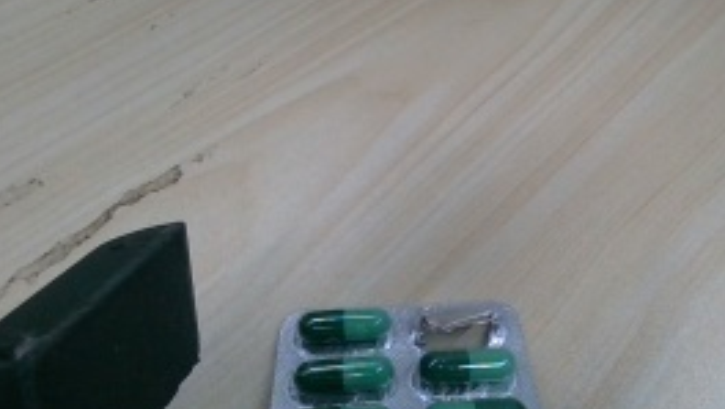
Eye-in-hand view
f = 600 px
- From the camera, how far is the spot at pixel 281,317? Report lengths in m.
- ~0.149 metres
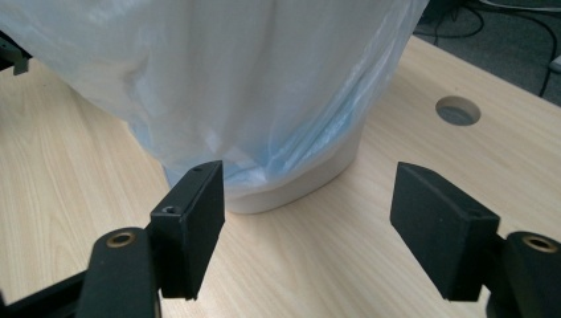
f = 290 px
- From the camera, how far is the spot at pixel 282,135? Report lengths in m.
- ~0.182 metres
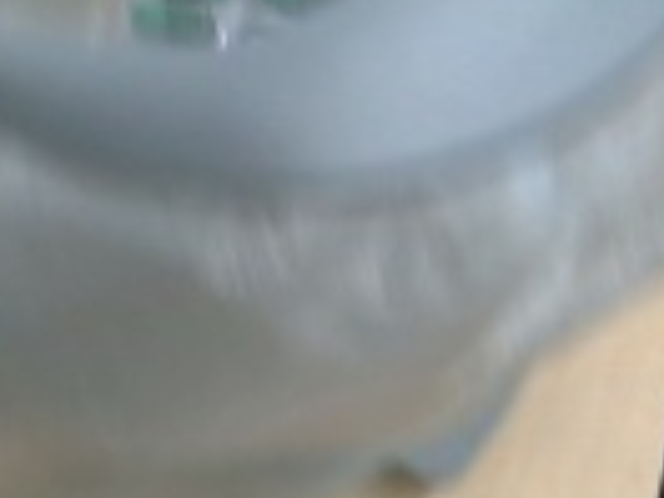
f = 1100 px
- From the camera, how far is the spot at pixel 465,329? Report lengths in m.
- ~0.168 metres
